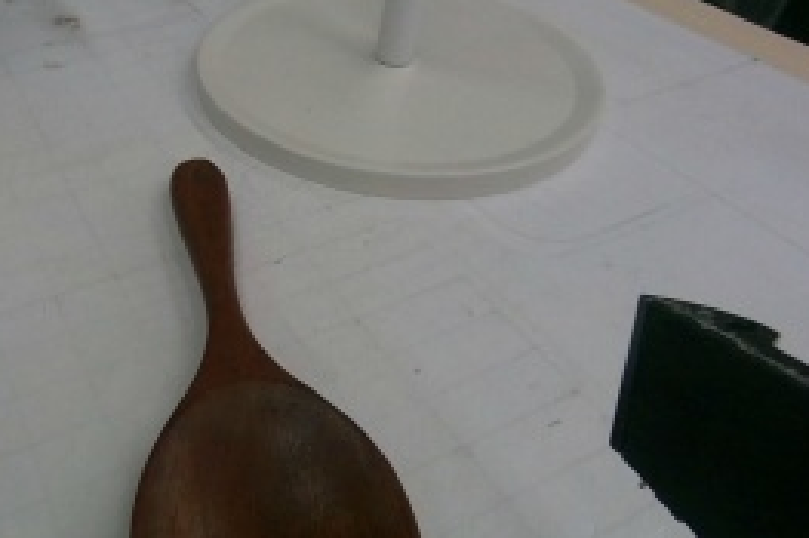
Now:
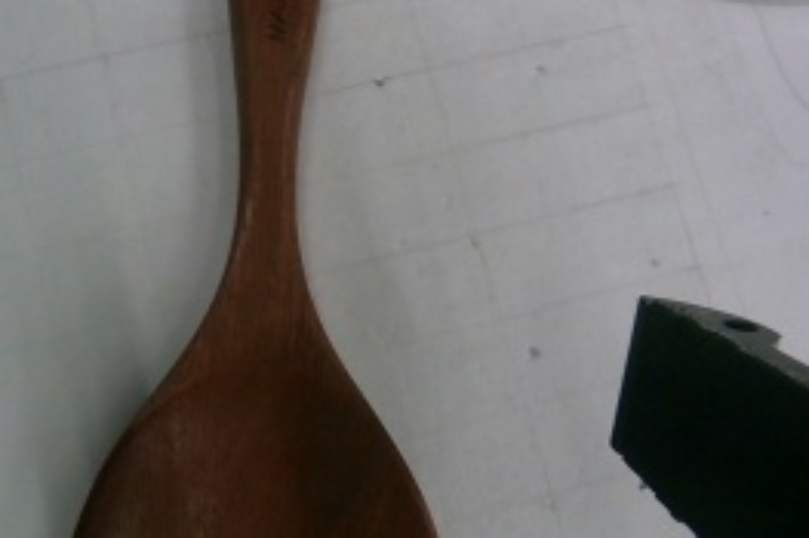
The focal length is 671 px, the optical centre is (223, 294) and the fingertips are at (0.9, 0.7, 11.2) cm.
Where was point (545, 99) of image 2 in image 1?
[373, 252]
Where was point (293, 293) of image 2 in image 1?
[250, 344]
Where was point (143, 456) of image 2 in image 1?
[174, 444]
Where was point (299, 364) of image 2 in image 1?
[264, 376]
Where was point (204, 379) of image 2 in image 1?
[205, 394]
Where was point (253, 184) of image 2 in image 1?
[214, 297]
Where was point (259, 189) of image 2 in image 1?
[217, 300]
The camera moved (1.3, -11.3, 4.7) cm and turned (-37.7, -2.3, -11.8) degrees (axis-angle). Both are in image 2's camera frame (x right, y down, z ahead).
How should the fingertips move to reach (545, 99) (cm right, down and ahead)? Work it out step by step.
Match in image 1: (373, 252)
Lens distortion: small
With the camera's turn undone = (373, 252) rotated by (37.7, 2.3, 11.8) degrees = (516, -242)
Parallax in y = -242 - 99 = -341 px
Pixels from centre = -242 - 294 = -536 px
Depth = (focal length × move down - pixels from centre × move ahead) / parallax = (671 × (-11.3) - (-536) × 4.7) / (-341) = (-7582.3 - (-2519.2)) / (-341) = -5063.1 / (-341) = 14.8 cm
Right of the camera = (x - centre x) × depth / focal length = (545 - 223) × 14.8 / 671 = 7.1 cm
Down from the camera = (y - centre y) × depth / focal length = (99 - 294) × 14.8 / 671 = -4.3 cm
Offset = (right, down, depth) - fingertips = (7.1, -4.3, 14.8) - (0.9, 0.7, 11.2) = (6.2, -5.0, 3.6) cm
Between the fingers? no
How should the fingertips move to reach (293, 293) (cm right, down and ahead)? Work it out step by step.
Match in image 1: (250, 344)
Lens distortion: small
With the camera's turn undone = (250, 344) rotated by (37.7, 2.3, 11.8) degrees = (326, -136)
Parallax in y = -136 - 293 = -429 px
Pixels from centre = -136 - 294 = -430 px
Depth = (focal length × move down - pixels from centre × move ahead) / parallax = (671 × (-11.3) - (-430) × 4.7) / (-429) = (-7582.3 - (-2021)) / (-429) = -5561.3 / (-429) = 13.0 cm
Right of the camera = (x - centre x) × depth / focal length = (293 - 223) × 13.0 / 671 = 1.4 cm
Down from the camera = (y - centre y) × depth / focal length = (293 - 294) × 13.0 / 671 = 0.0 cm
Offset = (right, down, depth) - fingertips = (1.4, 0.0, 13.0) - (0.9, 0.7, 11.2) = (0.5, -0.7, 1.8) cm
Between the fingers? no
